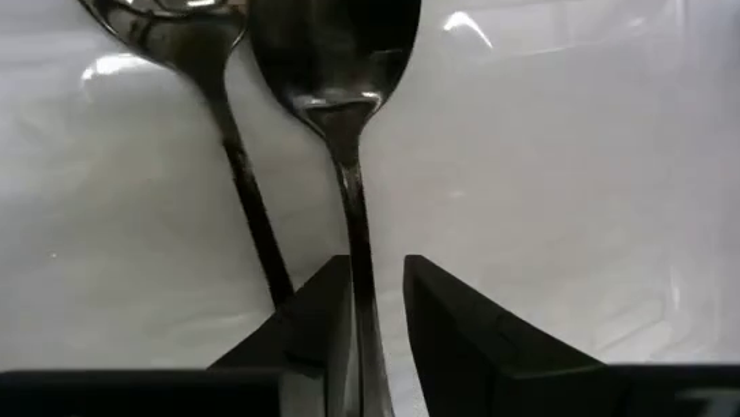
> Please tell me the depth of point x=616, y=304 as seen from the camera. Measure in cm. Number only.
18.3
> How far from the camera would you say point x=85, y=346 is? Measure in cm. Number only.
9.3
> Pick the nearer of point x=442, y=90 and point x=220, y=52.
point x=220, y=52
